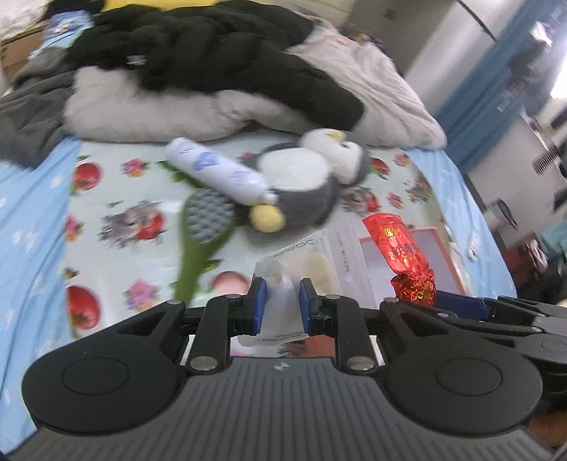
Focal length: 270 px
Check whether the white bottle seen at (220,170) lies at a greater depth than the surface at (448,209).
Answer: no
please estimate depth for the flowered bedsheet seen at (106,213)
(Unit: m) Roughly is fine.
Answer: 0.41 metres
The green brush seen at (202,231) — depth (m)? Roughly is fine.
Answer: 0.42 metres
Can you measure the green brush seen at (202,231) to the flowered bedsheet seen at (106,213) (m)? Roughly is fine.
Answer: 0.19 metres
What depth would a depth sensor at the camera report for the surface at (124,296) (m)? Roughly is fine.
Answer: 0.36 metres
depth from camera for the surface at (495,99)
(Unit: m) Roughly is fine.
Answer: 1.56 metres
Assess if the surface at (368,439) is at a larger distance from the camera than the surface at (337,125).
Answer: no
